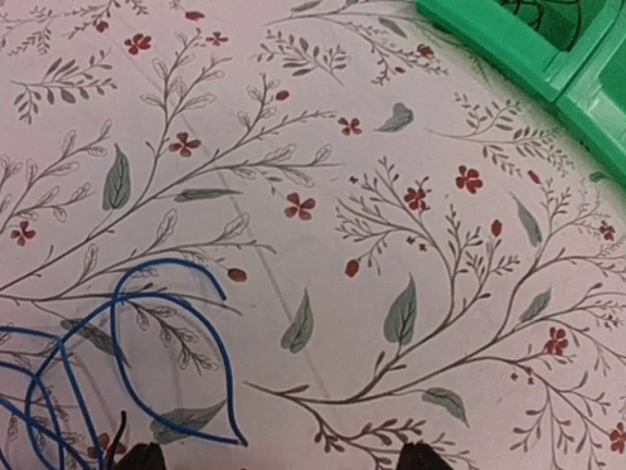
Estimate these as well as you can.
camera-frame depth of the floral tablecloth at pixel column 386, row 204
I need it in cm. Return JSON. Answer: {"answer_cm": 20.1}
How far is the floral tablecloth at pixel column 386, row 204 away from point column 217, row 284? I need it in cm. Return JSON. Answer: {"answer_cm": 8.7}
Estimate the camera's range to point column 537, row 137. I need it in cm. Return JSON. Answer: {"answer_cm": 24.1}
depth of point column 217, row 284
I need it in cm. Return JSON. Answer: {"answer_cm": 16.5}
